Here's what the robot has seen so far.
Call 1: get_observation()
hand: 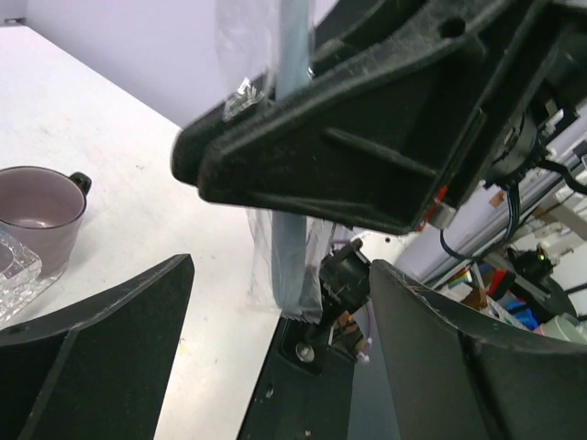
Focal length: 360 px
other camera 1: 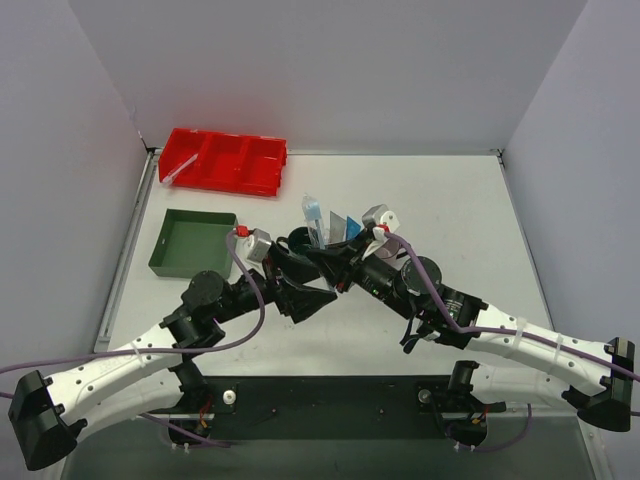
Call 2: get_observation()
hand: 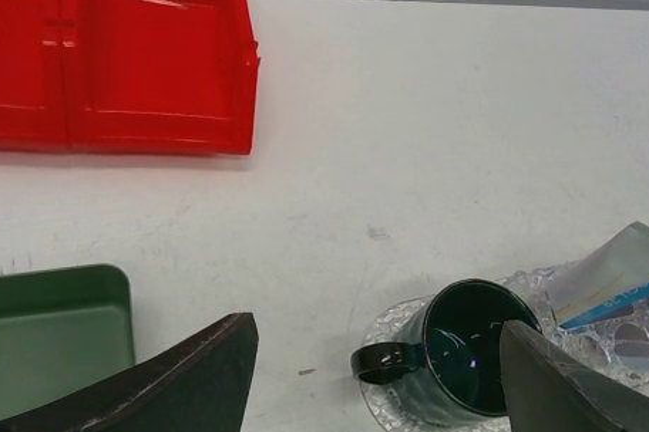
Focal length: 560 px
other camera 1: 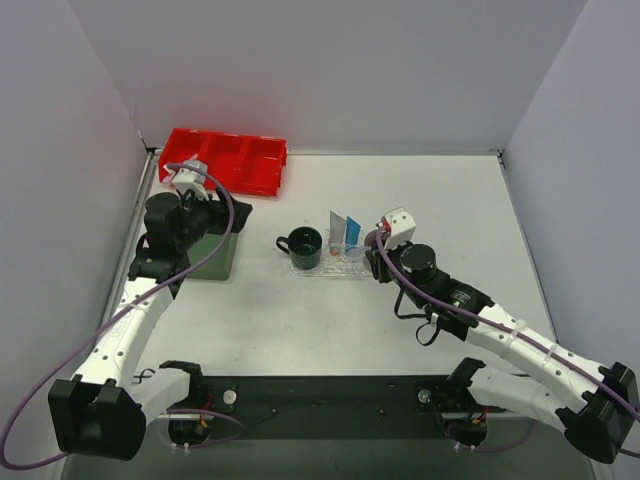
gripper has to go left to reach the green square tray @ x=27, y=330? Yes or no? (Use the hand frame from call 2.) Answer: yes
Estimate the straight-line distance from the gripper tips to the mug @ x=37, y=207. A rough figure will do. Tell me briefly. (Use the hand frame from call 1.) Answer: The gap between the jaw tips and the mug @ x=37, y=207 is about 39 centimeters.
